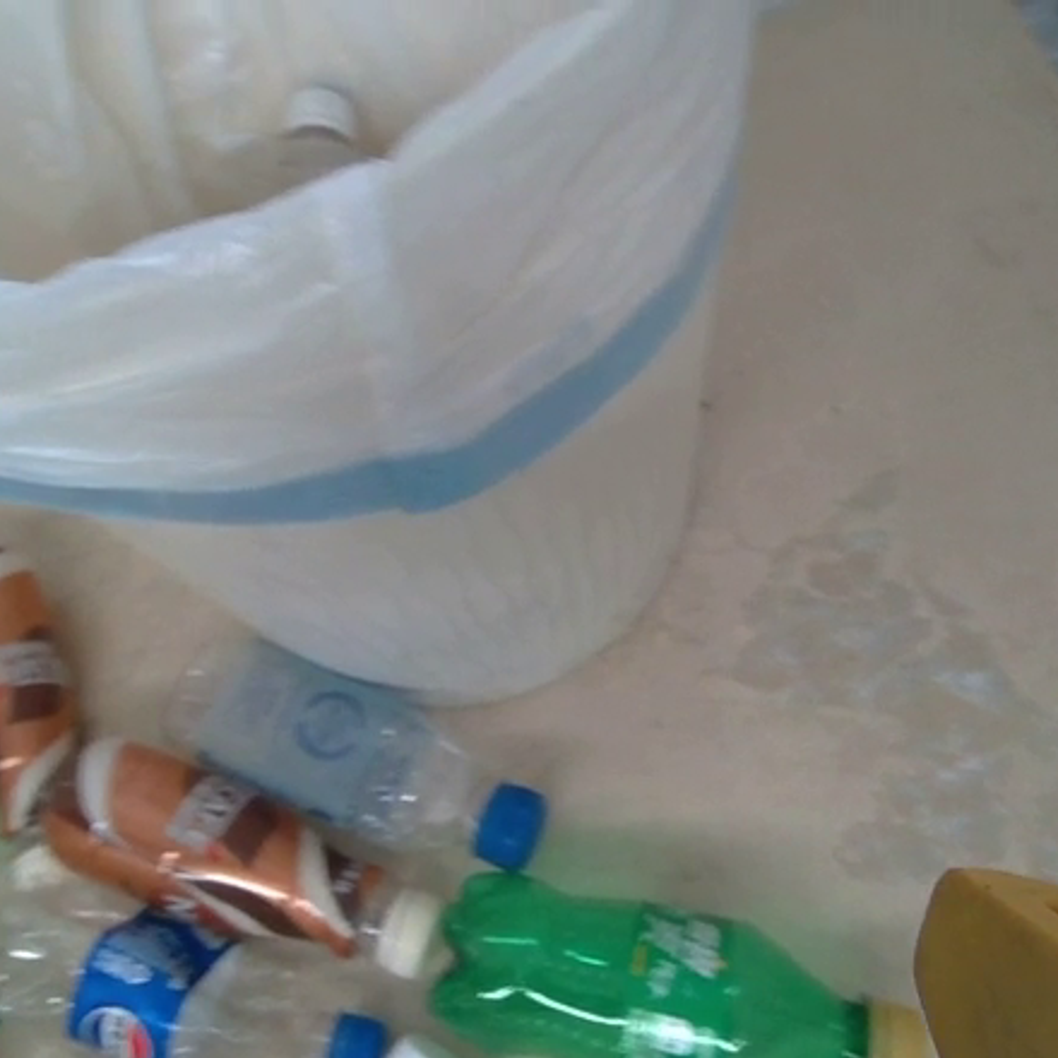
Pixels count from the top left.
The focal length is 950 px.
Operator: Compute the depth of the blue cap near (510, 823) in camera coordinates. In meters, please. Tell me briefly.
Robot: Close to 0.355 meters.
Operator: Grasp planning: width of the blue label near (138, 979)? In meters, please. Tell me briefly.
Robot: Close to 0.037 meters.
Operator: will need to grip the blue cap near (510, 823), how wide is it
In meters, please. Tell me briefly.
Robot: roughly 0.023 meters
